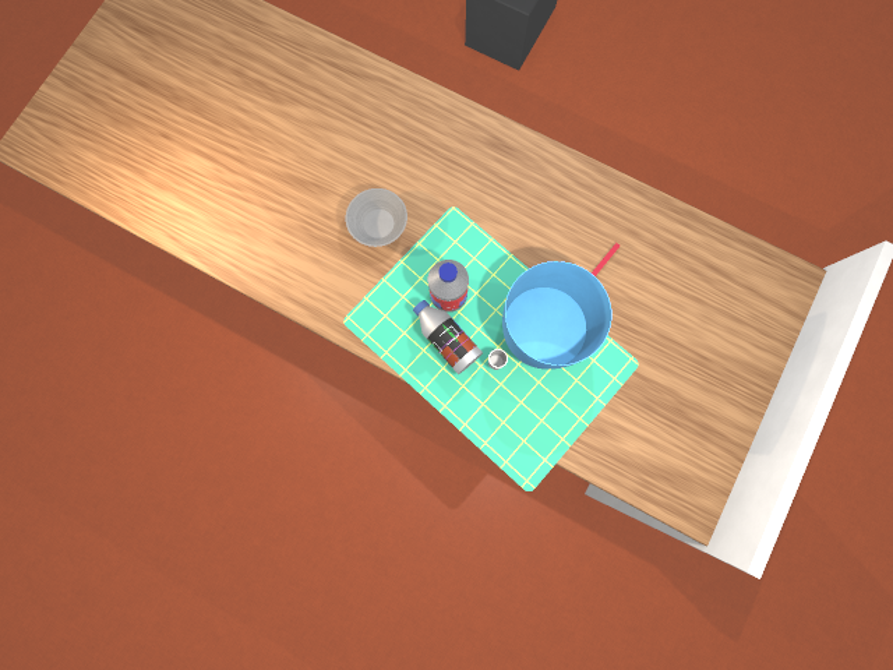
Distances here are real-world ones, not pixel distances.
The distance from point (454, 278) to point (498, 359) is 7.8 inches.
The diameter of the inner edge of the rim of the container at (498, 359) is 1.2 inches.
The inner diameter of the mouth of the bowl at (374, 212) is 4.3 inches.
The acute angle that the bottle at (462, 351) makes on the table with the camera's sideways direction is 49 deg.
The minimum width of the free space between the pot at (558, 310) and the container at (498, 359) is 0.5 inches.
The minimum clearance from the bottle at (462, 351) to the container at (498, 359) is 0.5 inches.
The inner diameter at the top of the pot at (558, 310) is 6.7 inches.
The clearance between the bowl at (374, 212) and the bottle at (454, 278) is 4.0 inches.
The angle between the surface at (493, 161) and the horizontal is 0 deg.
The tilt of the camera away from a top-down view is 10 deg.
